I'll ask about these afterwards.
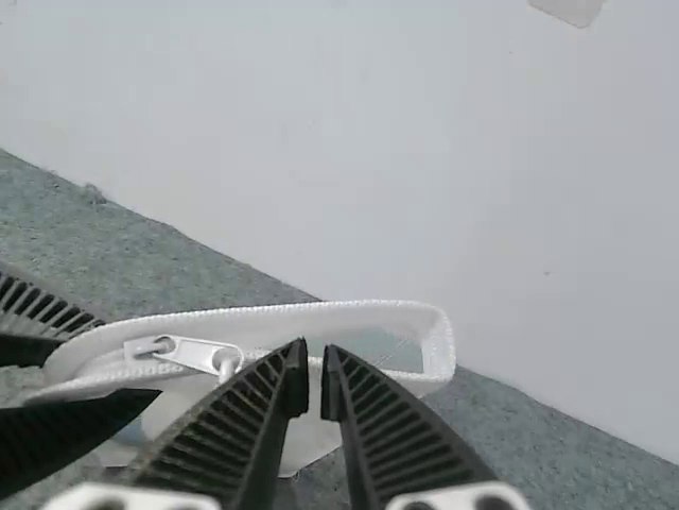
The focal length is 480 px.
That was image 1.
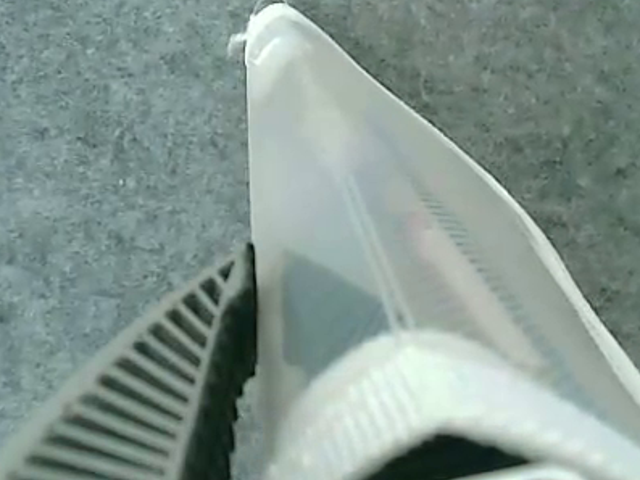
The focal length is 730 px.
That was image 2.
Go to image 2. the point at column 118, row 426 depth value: 0.091 meters
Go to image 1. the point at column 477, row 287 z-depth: 0.472 meters
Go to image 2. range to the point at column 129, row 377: 0.099 meters
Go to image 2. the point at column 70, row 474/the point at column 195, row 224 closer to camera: the point at column 70, row 474
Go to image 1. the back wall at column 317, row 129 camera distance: 0.479 meters
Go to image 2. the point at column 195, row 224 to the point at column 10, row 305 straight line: 0.072 meters
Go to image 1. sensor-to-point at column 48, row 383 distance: 0.150 meters
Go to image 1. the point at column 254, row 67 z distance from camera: 0.480 meters
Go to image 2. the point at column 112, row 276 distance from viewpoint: 0.277 meters
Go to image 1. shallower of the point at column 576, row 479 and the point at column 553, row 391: the point at column 576, row 479
